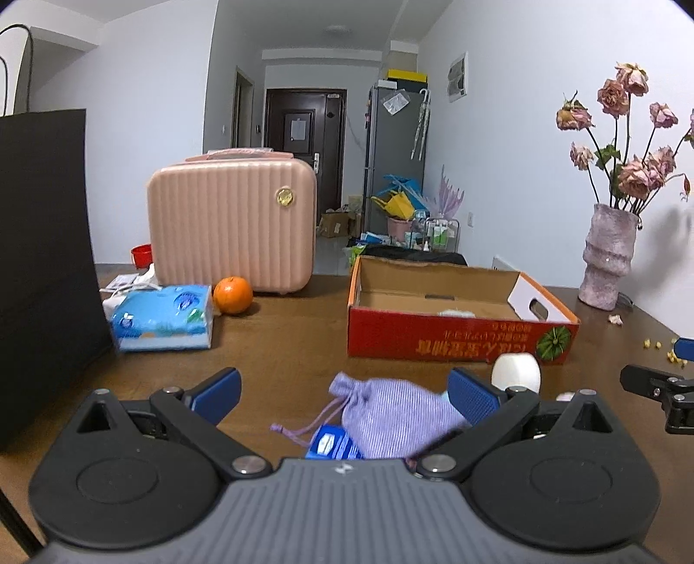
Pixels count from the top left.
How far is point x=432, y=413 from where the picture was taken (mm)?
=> Roughly 251 millimetres from the viewpoint.
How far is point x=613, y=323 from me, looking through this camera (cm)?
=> Roughly 51.8 centimetres.
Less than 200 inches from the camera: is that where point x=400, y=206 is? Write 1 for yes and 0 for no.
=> 1
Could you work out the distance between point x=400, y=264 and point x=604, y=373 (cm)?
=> Close to 40.5 centimetres.
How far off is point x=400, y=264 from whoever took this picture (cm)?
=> The depth is 58.3 centimetres.
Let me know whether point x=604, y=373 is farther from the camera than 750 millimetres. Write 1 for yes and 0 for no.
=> 0
